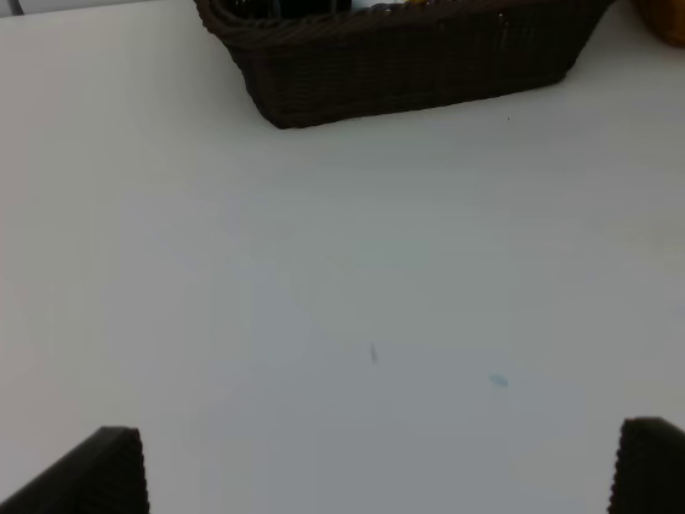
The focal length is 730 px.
**Question:** What's the camera's distance to the dark basket seen at [414, 63]?
a: 10.8 inches b: 5.9 inches c: 36.9 inches d: 20.0 inches
**Answer:** d

**Question:** What's the camera's distance to pixel [397, 355]?
a: 32.8 inches b: 8.8 inches c: 17.0 inches d: 63.3 inches
**Answer:** c

**Question:** What's the camera's distance to pixel [266, 340]?
a: 2.0 inches b: 8.5 inches c: 4.1 inches d: 17.3 inches
**Answer:** d

**Question:** What's the camera's distance to pixel [489, 18]?
a: 7.0 inches b: 19.1 inches c: 11.6 inches
**Answer:** b

**Question:** What's the camera's distance to pixel [504, 146]?
a: 21.1 inches b: 13.4 inches
**Answer:** a

